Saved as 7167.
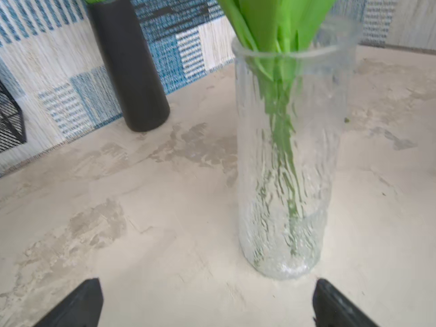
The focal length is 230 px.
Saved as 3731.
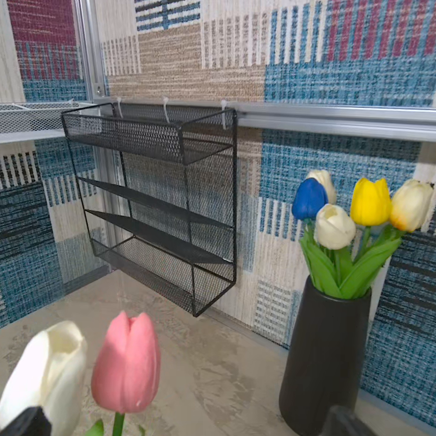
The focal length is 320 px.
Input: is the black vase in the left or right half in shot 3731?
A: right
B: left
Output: A
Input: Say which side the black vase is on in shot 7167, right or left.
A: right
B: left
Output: B
